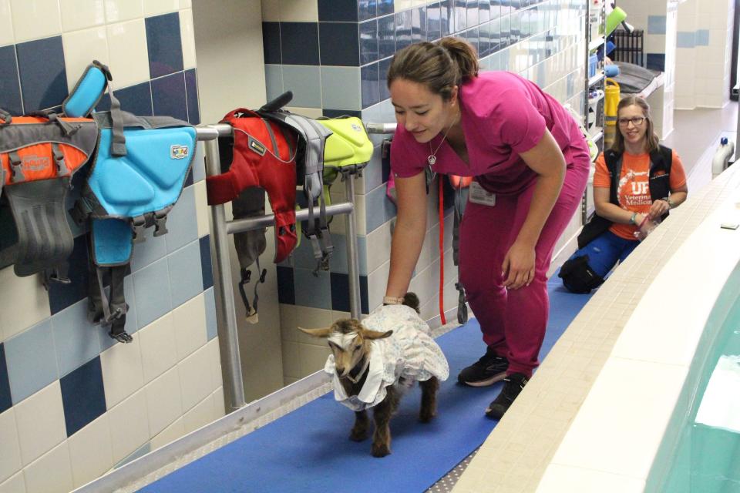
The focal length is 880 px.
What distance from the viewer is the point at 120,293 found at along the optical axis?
2.40 meters

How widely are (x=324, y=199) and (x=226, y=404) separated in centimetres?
103

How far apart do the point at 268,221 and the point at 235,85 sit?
0.78 m

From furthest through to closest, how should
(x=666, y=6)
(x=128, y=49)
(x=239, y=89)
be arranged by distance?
(x=666, y=6) > (x=239, y=89) > (x=128, y=49)

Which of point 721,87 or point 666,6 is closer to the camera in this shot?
point 666,6

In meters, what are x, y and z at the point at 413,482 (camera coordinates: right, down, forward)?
(0.13, 0.68, 2.54)

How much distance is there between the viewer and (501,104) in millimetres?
2594

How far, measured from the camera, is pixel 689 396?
209cm

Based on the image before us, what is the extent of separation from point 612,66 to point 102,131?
572cm

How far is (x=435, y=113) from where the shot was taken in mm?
2512

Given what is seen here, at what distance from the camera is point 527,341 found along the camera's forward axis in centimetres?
300

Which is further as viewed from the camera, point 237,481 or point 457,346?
point 457,346

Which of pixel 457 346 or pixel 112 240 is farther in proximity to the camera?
pixel 457 346

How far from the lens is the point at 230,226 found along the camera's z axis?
295cm

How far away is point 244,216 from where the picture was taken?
311 cm

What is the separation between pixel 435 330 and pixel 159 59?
1.88 metres

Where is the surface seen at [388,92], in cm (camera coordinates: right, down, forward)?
(8, -66, 379)

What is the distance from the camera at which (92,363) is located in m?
2.43

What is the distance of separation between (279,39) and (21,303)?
1826 millimetres

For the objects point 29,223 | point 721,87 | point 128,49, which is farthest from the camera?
point 721,87

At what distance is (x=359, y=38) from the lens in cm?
346

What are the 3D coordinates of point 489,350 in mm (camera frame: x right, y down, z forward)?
(451, 393, 3316)

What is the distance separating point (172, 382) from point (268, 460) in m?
0.40
